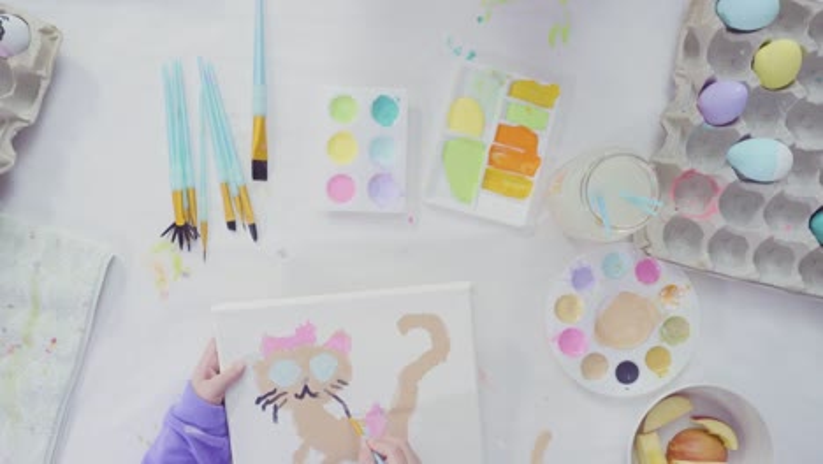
> Compute the depth of the rectangular paint palette located at [495, 145] in camera coordinates. Measure in centimeters. Format: JSON
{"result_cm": 118.6}
> How far does the purple egg located at [723, 102] lie from the point of view of this shot in centimeters? Format: JSON
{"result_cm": 112.3}
> distance from camera to the surface at [779, 146] in centimeters? Format: JSON
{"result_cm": 111.8}
> Estimate the distance that separates the decorated easter egg located at [760, 160] and the rectangular paint palette located at [495, 145]. Measure in centimeters. Format: JSON
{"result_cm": 23.9}
> camera to the decorated easter egg located at [760, 160] distance pls
Measure in centimeters. Format: JSON
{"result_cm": 111.9}
> What's the camera depth reading for the paintbrush located at [176, 160] in centimeters? Format: JSON
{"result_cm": 116.1}
